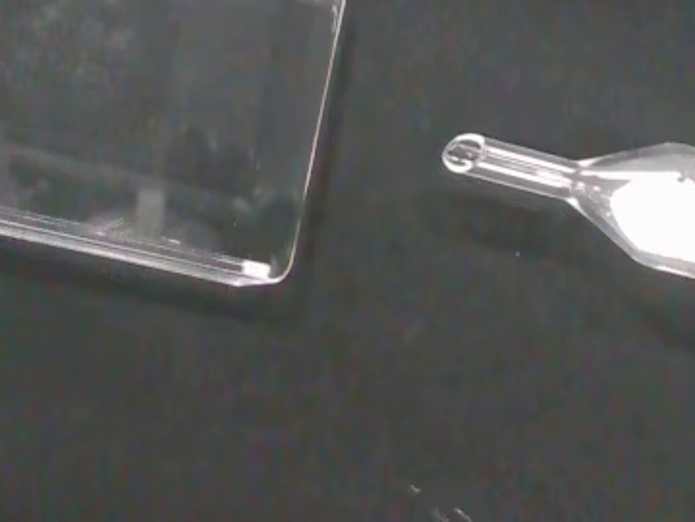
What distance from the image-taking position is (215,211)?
0.315 meters

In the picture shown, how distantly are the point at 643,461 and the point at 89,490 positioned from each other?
0.144 metres

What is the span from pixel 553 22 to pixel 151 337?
15.3cm

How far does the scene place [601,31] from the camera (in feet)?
1.163

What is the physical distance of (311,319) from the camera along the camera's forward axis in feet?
1.023

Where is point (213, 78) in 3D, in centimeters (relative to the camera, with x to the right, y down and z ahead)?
(-3.7, -5.1, 32.5)

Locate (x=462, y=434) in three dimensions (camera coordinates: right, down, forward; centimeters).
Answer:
(3.0, 4.5, 31.1)

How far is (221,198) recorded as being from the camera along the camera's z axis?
316mm

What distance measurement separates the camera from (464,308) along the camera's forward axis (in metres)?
0.321

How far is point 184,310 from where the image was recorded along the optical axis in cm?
30.6

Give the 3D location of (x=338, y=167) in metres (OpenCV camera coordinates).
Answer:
(-0.002, -0.026, 0.326)

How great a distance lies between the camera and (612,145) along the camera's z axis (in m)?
0.344

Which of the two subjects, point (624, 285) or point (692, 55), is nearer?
point (624, 285)

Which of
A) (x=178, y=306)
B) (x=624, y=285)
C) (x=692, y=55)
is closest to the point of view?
(x=178, y=306)

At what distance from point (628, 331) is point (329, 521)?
0.323 ft

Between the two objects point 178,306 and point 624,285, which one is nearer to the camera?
point 178,306

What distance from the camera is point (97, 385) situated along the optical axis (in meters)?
0.297

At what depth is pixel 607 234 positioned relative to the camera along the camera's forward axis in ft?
1.093

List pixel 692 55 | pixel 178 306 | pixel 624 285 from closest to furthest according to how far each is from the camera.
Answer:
pixel 178 306 < pixel 624 285 < pixel 692 55

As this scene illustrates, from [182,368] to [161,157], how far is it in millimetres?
57

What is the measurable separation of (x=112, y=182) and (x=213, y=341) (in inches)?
1.95

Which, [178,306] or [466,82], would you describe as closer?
[178,306]

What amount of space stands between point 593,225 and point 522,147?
3.0 centimetres
